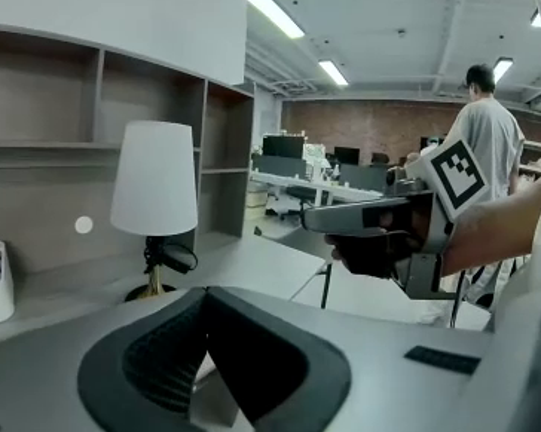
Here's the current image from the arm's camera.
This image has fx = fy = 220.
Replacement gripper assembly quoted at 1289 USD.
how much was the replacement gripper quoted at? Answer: The replacement gripper assembly was quoted at 1289 USD.
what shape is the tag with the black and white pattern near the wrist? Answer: Square
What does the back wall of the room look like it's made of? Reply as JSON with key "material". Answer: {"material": "brick"}
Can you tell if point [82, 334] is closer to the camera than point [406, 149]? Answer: yes
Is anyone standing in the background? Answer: Yes, one person on the right.
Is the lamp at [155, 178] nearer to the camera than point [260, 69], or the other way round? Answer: lamp at [155, 178]
